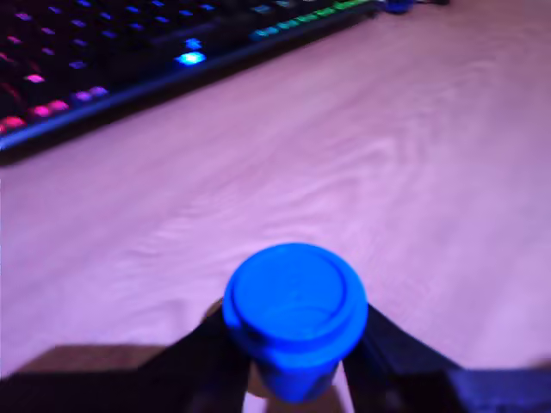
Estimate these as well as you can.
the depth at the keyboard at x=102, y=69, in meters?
0.23 m.
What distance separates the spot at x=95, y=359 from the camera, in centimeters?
16 cm.
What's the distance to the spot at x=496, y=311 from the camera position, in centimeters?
19 cm.
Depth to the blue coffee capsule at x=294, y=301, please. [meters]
0.08 m.
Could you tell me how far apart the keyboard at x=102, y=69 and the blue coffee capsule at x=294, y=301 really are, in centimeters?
20 cm.
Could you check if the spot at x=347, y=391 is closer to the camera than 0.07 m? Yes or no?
No.
